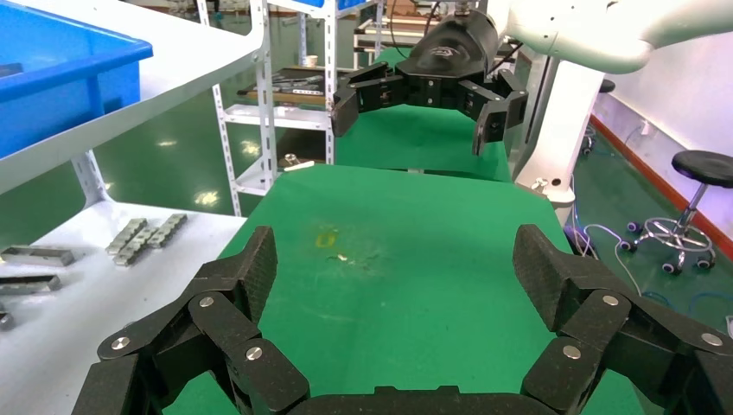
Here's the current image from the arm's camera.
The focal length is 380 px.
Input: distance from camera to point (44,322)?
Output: Close to 59.9 cm.
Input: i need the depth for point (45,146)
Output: Maybe 30.2 cm.
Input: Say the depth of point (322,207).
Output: Roughly 72.6 cm from the viewpoint.
